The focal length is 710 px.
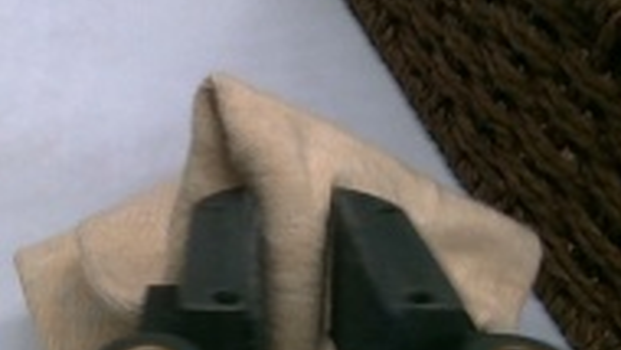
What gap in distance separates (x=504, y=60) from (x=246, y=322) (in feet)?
0.44

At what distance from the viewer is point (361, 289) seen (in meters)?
0.09

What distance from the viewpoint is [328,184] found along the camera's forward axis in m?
0.11

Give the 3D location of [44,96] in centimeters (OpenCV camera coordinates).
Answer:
(-8.2, -2.4, 21.1)

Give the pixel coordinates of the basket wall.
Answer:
(573, 109)

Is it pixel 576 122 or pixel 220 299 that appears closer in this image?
pixel 220 299

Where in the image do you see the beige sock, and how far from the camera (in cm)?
(295,309), 10.1 cm

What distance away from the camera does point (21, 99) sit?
0.686 ft

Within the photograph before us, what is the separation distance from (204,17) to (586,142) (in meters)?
0.14

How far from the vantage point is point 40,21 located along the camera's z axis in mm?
233

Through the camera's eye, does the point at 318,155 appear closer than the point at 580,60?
Yes

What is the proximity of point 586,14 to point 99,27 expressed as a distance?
150 millimetres

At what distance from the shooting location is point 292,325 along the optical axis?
10.0 cm

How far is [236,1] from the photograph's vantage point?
0.837 ft

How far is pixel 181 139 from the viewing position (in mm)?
209

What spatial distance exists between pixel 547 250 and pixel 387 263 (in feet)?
0.36

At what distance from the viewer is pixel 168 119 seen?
21.4 cm

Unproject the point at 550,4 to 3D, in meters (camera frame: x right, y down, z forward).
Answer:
(0.054, -0.039, 0.172)
